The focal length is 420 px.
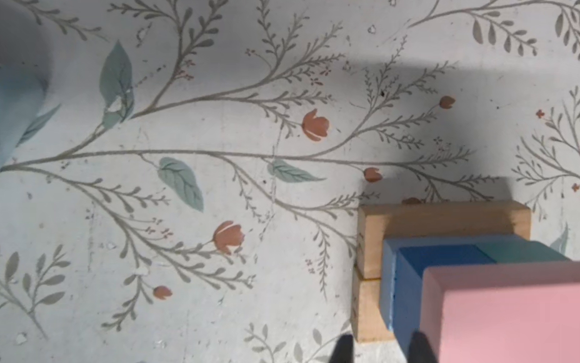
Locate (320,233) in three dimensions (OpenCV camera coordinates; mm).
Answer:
(15, 20, 182)

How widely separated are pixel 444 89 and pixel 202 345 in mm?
139

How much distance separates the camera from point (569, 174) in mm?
182

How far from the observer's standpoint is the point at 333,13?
0.538 ft

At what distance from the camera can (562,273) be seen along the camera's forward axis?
0.116m

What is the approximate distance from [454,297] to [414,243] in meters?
0.048

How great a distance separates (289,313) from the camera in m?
0.188

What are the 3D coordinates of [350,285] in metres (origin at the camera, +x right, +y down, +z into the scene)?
(0.028, 0.041, 0.188)

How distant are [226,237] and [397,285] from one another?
7.0 centimetres

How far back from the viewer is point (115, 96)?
168 mm

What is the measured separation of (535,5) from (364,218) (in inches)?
4.67

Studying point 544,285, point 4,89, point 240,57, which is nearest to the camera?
point 544,285

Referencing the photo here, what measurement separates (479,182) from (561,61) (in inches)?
2.63

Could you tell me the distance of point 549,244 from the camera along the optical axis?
0.189 meters

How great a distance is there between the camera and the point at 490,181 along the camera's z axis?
0.181 metres

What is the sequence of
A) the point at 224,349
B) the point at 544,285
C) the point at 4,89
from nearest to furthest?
the point at 544,285, the point at 4,89, the point at 224,349

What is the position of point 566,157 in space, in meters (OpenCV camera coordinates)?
(0.132, -0.009, 0.180)

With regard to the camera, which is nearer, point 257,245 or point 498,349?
point 498,349

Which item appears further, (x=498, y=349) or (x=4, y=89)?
(x=4, y=89)

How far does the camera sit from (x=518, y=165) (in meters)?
0.180

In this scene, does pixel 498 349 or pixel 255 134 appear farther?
pixel 255 134

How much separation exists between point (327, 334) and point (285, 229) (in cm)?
4.7

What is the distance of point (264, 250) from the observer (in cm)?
18.2
